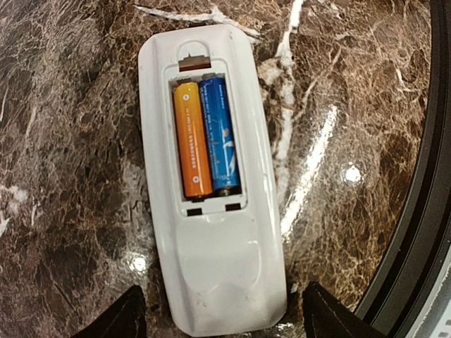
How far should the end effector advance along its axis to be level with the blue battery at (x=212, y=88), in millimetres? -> about 29 mm
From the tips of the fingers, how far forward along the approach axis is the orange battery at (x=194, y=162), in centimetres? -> about 1.7 cm
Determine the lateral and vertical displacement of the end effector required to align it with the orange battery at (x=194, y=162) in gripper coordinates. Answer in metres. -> 0.011 m left / 0.055 m up
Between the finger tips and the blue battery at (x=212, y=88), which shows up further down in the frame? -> the finger tips
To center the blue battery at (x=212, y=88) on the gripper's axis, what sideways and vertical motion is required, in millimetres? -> 5 mm left / 79 mm up
